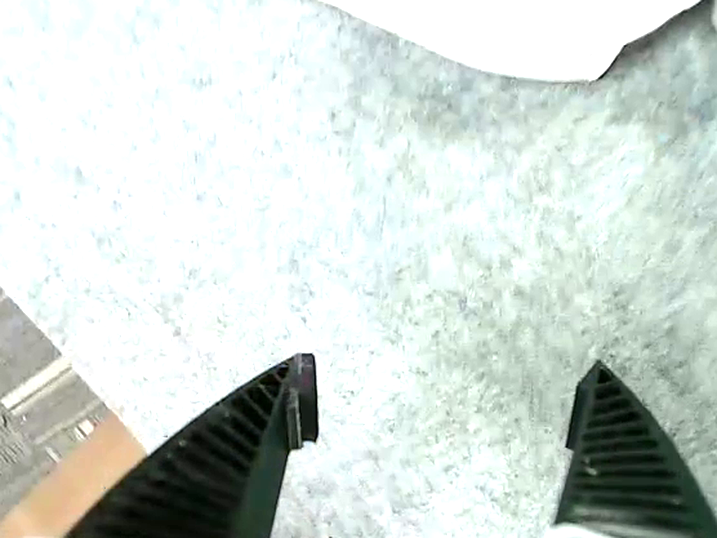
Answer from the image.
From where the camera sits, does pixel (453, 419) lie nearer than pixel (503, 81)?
Nope
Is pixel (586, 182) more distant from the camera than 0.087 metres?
Yep
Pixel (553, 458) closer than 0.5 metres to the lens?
Yep
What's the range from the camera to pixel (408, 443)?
0.223 metres
